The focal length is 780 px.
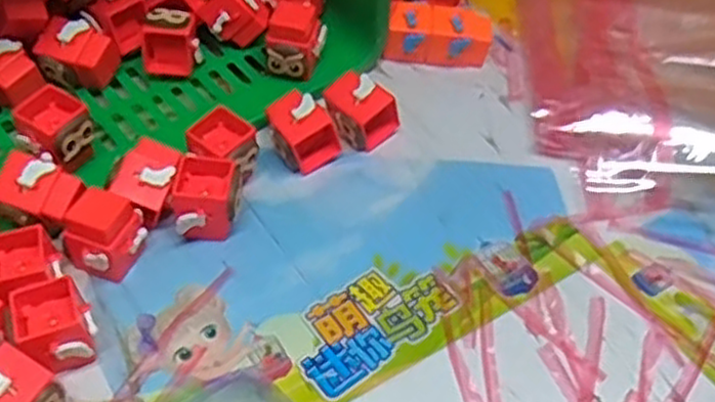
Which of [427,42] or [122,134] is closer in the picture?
[122,134]

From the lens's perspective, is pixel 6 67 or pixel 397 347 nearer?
pixel 397 347

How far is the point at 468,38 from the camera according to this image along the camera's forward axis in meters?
0.574

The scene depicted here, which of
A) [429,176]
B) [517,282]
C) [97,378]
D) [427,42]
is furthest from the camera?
[427,42]

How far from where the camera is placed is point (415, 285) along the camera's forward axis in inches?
18.43

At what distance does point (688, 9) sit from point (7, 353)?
0.582m

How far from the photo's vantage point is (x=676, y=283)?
0.475 m

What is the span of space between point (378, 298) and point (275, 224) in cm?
8.4

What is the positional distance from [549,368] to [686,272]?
0.116 metres

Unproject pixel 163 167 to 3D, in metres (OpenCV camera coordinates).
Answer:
(-0.117, -0.020, 0.470)

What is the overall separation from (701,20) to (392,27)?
0.861 feet

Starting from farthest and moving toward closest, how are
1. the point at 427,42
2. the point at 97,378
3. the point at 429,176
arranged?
1. the point at 427,42
2. the point at 429,176
3. the point at 97,378

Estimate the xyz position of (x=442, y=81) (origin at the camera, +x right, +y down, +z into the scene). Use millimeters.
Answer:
(64, -91, 594)

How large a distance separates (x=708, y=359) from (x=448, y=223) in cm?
17.1

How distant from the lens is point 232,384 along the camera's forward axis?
420 millimetres

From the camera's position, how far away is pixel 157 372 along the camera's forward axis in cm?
42.5

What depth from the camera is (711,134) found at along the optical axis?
520 mm

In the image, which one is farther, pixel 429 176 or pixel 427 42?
pixel 427 42

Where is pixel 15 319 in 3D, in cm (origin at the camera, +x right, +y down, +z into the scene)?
(-17.9, 6.2, 40.8)

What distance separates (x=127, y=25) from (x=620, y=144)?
35.2 cm

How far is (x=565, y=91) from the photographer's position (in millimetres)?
555

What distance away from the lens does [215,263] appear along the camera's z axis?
47.2cm

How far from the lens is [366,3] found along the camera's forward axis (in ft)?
1.836
